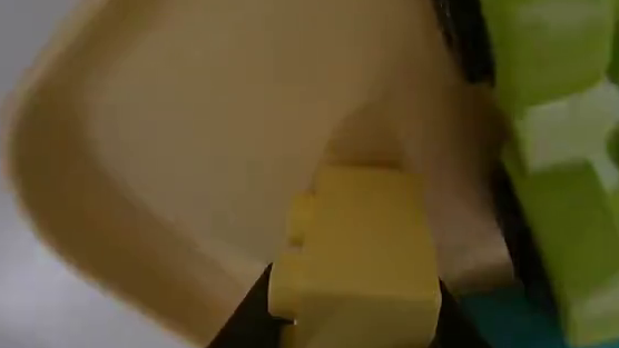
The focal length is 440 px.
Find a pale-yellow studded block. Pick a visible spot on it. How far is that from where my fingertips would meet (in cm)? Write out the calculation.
Where the fingertips would meet: pixel (346, 281), depth ≈ 9.5 cm
Pale-yellow studded block: pixel (365, 308), depth ≈ 5.8 cm
Ahead = object depth − fingertip depth = 5.8 − 9.5 = -3.7 cm
Right of the fingertips ≈ 0.2 cm
Down from the fingertips ≈ -1.0 cm
Total distance = √(ahead² + right² + down²) = √((-3.7)² + 0.2² + (-1.0)²) = 3.8 cm
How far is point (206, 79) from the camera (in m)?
0.081
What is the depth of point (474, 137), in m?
0.084
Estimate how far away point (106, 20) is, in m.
0.074
